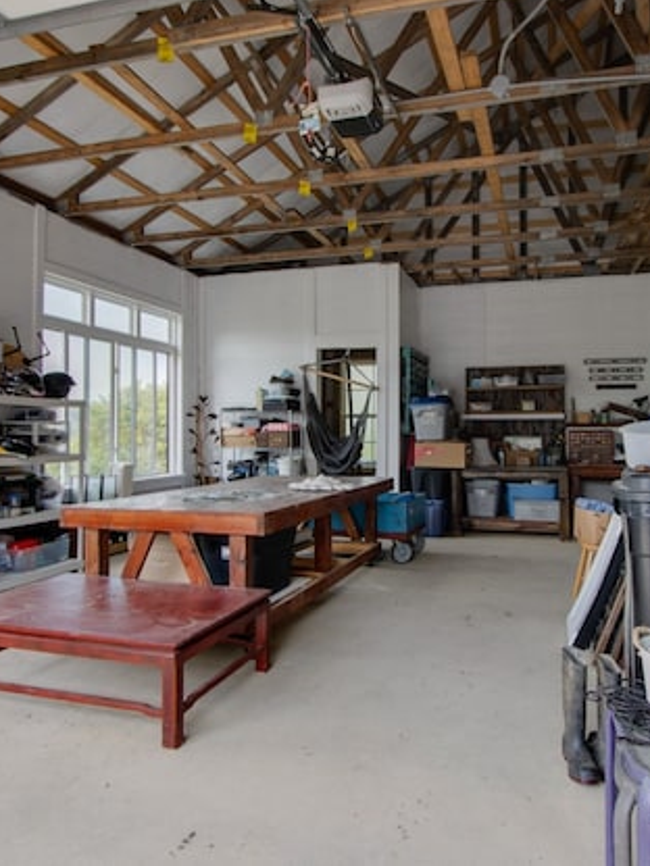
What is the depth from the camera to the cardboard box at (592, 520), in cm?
317.6
